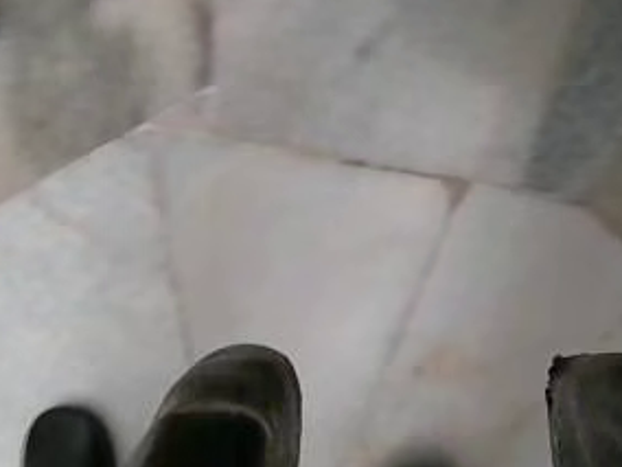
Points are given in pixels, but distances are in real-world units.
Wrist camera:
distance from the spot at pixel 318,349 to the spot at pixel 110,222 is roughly 183 millimeters
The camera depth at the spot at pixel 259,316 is 656 millimeters.
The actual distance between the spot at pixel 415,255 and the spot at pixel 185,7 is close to 254 millimeters.
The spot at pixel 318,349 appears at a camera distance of 648 millimeters.
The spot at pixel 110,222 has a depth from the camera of 676 millimeters.
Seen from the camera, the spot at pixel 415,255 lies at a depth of 648 millimeters.
